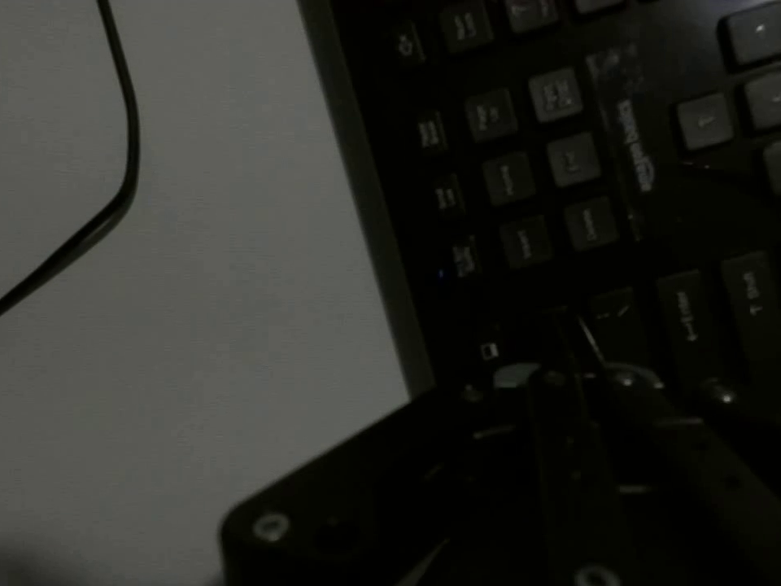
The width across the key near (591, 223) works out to 0.5 in.
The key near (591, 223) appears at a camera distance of 6.8 in.
